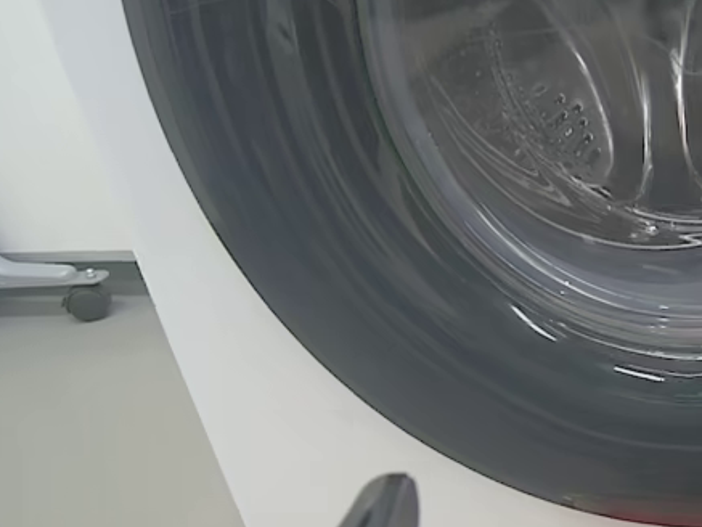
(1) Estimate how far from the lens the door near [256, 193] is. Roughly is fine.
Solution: 39 cm
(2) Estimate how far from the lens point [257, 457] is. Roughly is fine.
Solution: 50 cm
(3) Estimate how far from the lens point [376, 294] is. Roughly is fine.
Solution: 40 cm
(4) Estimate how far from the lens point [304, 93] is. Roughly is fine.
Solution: 38 cm
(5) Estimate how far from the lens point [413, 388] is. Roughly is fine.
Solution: 41 cm
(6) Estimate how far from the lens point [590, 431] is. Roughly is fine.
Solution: 39 cm
